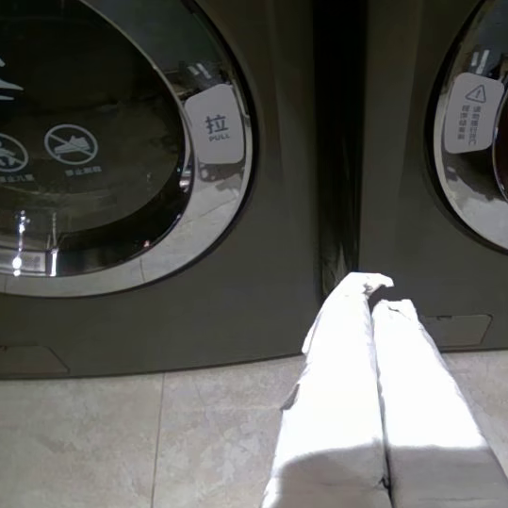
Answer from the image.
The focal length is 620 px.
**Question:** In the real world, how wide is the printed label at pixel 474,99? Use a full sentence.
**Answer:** A gripper closing on the printed label at pixel 474,99 needs an opening of about 56mm.

